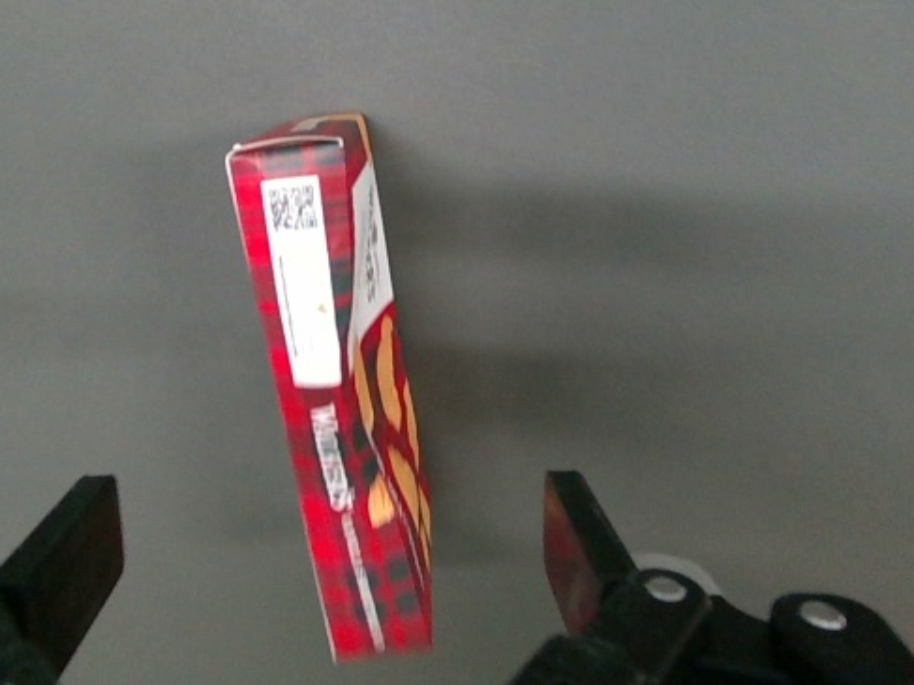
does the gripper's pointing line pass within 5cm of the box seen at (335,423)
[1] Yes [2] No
1
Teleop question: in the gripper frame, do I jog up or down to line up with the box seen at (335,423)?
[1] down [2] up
1
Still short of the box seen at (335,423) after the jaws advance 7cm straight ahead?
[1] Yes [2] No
1
